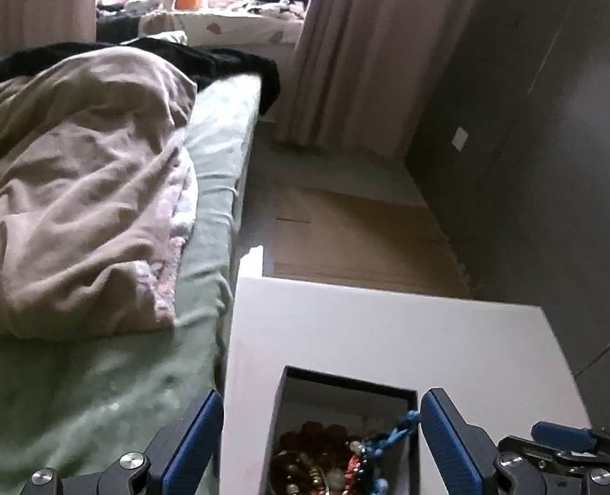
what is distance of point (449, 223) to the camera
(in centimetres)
129.4 centimetres
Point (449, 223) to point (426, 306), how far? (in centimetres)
102.9 centimetres
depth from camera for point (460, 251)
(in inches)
47.1 inches
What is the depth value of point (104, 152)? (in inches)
15.1 inches
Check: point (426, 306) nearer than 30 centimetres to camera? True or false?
false
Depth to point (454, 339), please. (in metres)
0.351 metres
